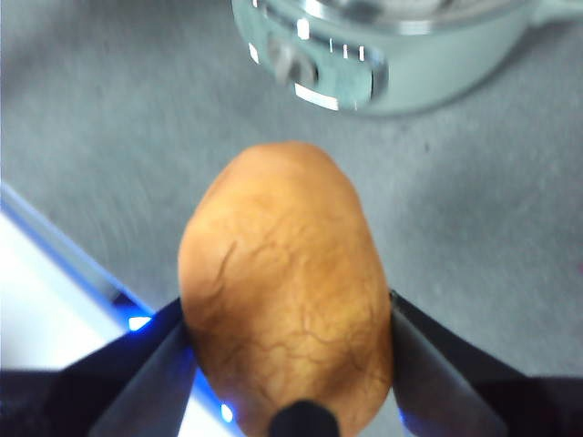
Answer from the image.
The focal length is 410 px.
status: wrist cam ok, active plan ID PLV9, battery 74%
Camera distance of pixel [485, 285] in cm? 33.8 cm
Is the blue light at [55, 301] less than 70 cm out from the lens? yes
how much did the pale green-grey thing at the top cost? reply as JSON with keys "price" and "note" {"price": null, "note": "can't tell the price from the photo"}
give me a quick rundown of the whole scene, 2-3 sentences A lumpy orange-brown object that looks like a potato is held up close to the camera, between dark gripper fingers. Behind it is a blurry grey surface with a rounded pale green-grey pot or appliance at the top. A bright white area with a blue glow along its edge is at the lower left.
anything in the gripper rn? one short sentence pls Yes, it's holding a lumpy orange-brown object that looks like a potato.
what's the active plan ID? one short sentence The active plan ID is PLV9.
